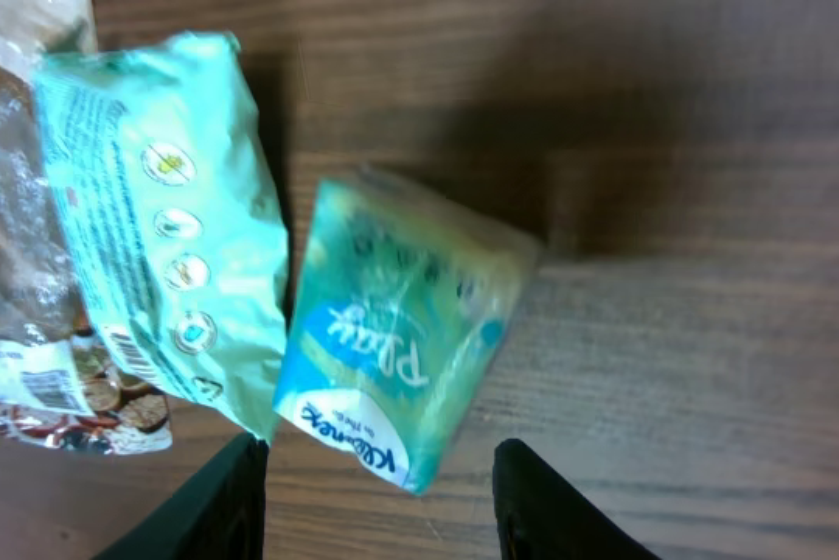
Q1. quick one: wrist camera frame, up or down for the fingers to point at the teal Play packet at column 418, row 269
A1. Up.

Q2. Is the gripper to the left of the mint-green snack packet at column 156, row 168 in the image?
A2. No.

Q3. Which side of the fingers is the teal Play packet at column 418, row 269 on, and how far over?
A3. Right by 0.6 centimetres.

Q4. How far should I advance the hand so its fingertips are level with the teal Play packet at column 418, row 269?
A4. Approx. 3.0 centimetres.

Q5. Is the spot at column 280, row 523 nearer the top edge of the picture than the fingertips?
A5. No.

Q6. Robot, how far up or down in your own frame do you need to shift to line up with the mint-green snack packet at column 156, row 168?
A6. Up by 4.5 centimetres.

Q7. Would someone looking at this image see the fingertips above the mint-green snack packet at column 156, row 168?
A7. No.

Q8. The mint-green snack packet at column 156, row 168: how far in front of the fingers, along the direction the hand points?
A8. Approx. 4.7 centimetres.

